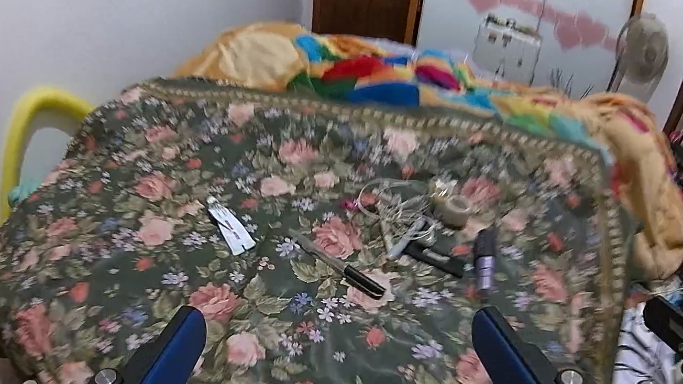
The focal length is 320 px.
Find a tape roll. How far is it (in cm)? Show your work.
Position in the image: (455, 210)
Endpoints: (446, 199), (466, 224)
Size in pixels = sqrt((466 - 446)^2 + (224 - 199)^2) = 32 px
Real size ≈ 4.0 cm
Distance = focal length * real size / size in pixels = 320 * 4.0 / 32 = 40.0 cm
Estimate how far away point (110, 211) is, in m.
0.341
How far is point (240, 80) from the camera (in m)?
0.579
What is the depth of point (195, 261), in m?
0.324
